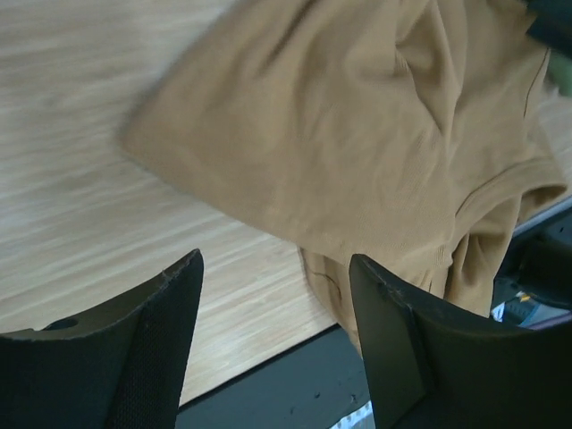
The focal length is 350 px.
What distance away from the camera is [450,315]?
0.264 feet

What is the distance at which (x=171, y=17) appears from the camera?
0.577 feet

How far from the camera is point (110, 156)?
184mm

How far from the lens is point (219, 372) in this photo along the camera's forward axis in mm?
259

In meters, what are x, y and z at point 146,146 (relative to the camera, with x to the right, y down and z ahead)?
(-0.075, -0.037, 0.186)

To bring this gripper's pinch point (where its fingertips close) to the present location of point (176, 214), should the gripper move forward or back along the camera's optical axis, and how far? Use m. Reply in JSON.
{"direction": "forward", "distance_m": 0.059}

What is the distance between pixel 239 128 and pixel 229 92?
2.0cm

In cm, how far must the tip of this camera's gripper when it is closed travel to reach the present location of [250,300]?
11.3

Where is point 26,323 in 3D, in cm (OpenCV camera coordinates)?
(-14.3, 5.9, 19.1)

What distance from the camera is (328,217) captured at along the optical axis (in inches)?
8.97

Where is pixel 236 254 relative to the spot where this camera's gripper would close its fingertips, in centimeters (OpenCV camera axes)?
(-3.0, 0.7, 8.5)

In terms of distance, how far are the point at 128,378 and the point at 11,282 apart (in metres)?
0.154

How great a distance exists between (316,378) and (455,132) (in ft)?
0.751

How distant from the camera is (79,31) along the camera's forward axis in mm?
162

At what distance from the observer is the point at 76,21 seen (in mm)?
160

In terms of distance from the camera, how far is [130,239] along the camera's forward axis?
0.201 metres

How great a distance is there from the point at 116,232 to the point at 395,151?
17.1 cm

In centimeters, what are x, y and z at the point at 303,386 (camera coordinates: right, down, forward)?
(1.4, 14.6, 30.0)

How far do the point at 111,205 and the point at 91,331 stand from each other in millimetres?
139

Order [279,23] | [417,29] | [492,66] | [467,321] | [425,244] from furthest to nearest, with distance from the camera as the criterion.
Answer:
[492,66] > [425,244] > [417,29] > [279,23] > [467,321]

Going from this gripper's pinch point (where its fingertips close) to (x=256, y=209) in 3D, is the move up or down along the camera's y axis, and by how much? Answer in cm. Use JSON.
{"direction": "up", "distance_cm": 2.3}

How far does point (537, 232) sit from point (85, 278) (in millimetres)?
425

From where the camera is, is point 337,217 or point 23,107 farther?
point 337,217

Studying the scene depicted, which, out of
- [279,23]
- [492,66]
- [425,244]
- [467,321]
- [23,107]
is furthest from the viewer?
[492,66]

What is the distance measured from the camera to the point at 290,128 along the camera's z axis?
20.9 centimetres

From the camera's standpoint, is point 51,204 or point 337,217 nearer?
point 51,204

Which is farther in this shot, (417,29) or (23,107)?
(417,29)
